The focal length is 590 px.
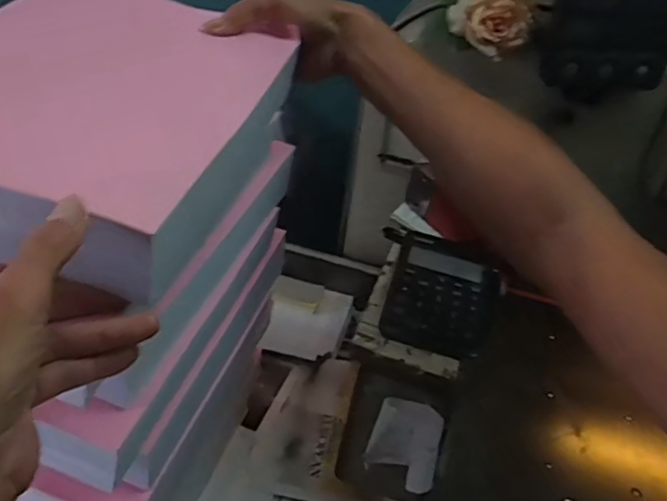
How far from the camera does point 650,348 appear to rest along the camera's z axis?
1.008 feet

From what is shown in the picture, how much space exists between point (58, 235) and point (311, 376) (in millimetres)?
657

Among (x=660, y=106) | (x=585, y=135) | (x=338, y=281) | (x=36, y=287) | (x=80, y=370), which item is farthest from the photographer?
(x=338, y=281)

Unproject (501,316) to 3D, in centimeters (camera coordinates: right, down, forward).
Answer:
(27.2, 10.5, 95.8)

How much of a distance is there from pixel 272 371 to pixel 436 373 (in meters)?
0.372

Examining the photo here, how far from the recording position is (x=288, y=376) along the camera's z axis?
0.882m

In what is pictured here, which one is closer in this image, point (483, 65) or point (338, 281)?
point (483, 65)

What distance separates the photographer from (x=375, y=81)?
1.588ft

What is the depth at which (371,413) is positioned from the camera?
0.602 metres

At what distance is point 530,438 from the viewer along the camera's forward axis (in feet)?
2.970

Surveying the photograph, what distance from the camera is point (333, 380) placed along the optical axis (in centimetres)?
89.0

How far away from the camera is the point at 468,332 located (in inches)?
23.11

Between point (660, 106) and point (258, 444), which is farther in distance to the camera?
point (258, 444)

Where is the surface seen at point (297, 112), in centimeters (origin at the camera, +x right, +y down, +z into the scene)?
(-9.1, -35.1, 147.3)

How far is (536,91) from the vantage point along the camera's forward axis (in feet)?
2.239

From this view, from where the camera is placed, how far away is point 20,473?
242mm

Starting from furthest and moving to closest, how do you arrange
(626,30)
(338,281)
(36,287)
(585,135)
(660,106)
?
(338,281)
(585,135)
(660,106)
(626,30)
(36,287)

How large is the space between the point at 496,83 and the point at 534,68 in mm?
57

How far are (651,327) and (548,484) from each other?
0.648 m

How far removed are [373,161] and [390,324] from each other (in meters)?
0.338

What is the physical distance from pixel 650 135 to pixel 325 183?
0.975 m

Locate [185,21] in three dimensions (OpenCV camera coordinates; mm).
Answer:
(-123, -191, 480)

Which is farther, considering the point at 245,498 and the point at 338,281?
the point at 338,281
